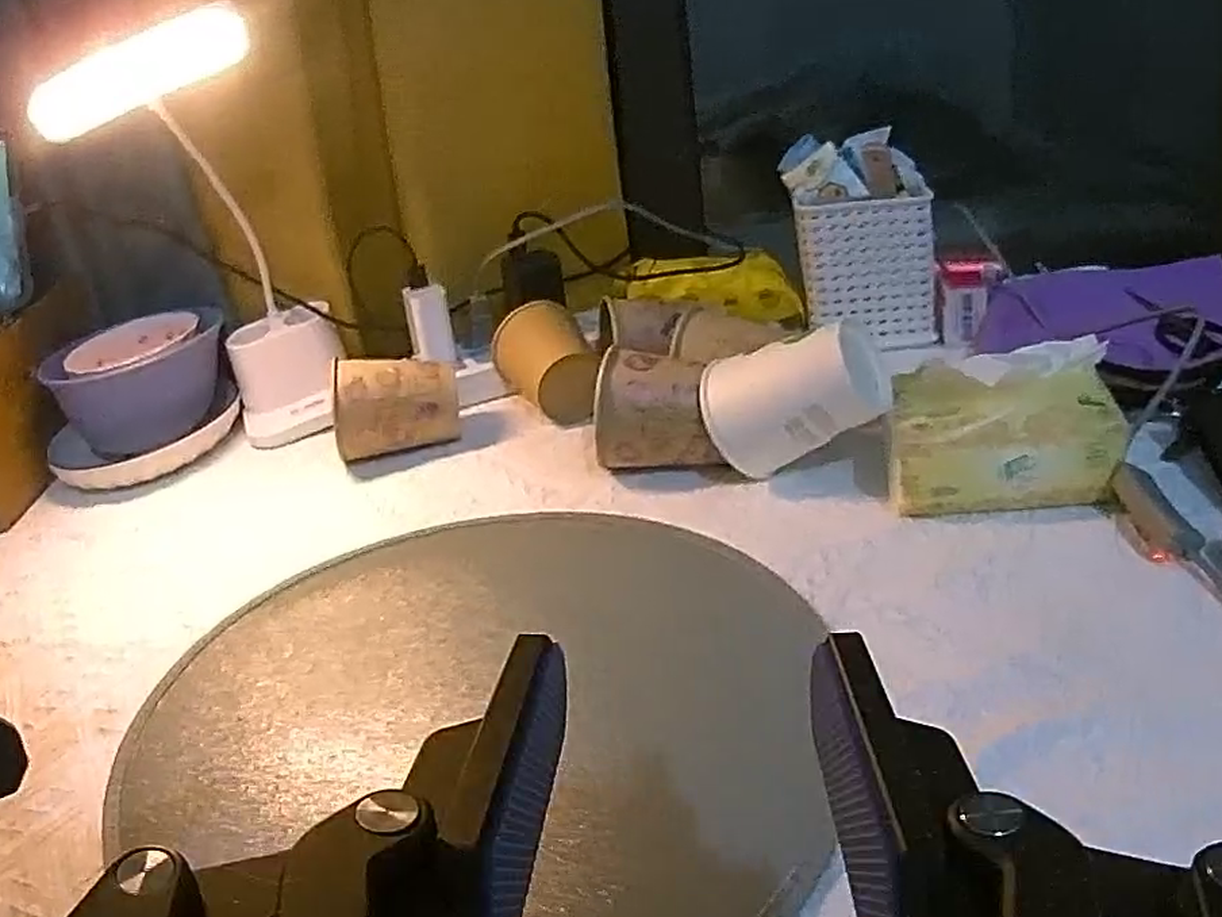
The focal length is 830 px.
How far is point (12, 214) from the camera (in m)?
0.526
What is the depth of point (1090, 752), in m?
0.258
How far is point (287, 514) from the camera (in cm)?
48.0
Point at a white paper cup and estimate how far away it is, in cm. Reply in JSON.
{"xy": [791, 398], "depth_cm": 41.8}
